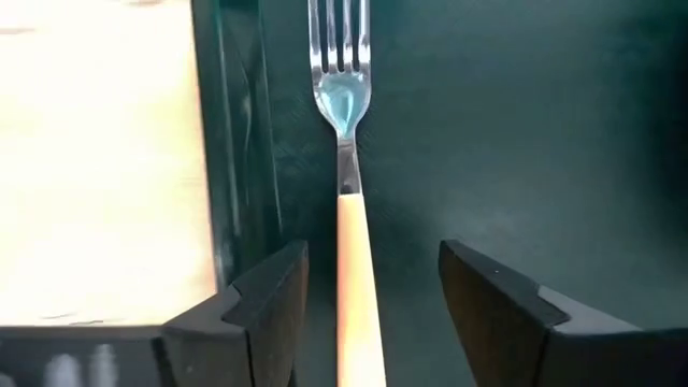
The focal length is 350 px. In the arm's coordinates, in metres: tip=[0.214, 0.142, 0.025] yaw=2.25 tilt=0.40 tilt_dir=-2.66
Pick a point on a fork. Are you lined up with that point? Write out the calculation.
Fork: pixel (352, 215)
Where the gripper would land: (367, 248)
Offset right in the picture ≈ -0.006 m
Offset up in the picture ≈ 0.014 m
Picture right, in the arm's axes = (cos(yaw), sin(yaw)) = (cos(2.25), sin(2.25)) = (-0.628, 0.778)
Picture up, in the arm's axes = (-sin(yaw), cos(yaw)) = (-0.778, -0.628)
Move = offset right × picture right + offset up × picture up = -0.006 × (-0.628, 0.778) + 0.014 × (-0.778, -0.628) = (-0.007, -0.013) m
New position = tip + move = (0.214, 0.142) + (-0.007, -0.013) = (0.207, 0.129) m
Distance to move = √((-0.007)² + (-0.013)²) = 0.015 m
Lined up (within 0.02 m)? 0.015 < 0.02, so yes
